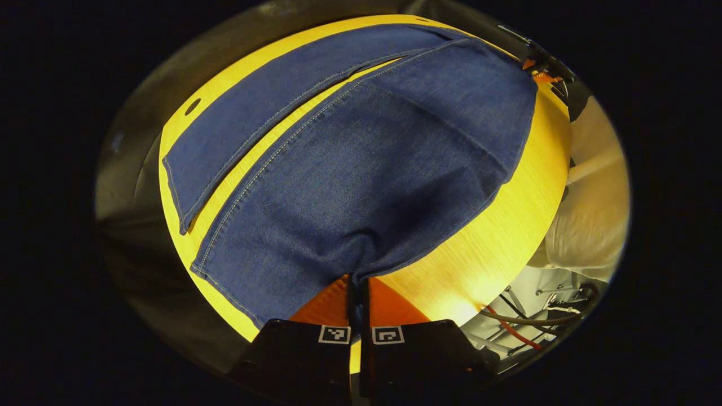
Distance from camera to the spot at (506, 221): does it exceed 30cm? Answer yes or no. Answer: No.
which of the spot at (309, 310) and the spot at (512, 226) does the camera see from farther away Answer: The spot at (512, 226) is deeper.
The spot at (222, 141) vs the spot at (384, 234): how much deeper into the scene is the first (centimeters)? Answer: The gap is 3cm.
